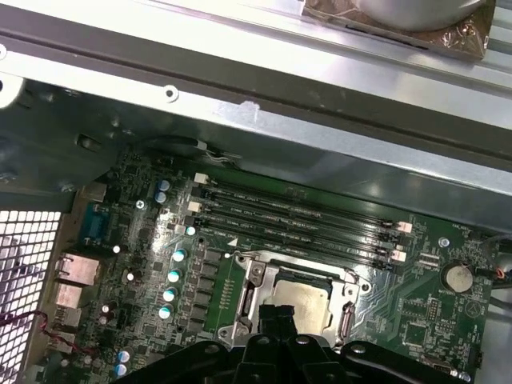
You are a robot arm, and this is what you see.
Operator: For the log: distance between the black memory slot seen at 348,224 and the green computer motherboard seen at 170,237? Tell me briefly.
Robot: About 132 mm.
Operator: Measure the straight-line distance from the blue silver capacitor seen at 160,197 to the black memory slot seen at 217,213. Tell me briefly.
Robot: About 42 mm apart.
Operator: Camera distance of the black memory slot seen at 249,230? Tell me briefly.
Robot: The camera is 234 mm from the black memory slot seen at 249,230.
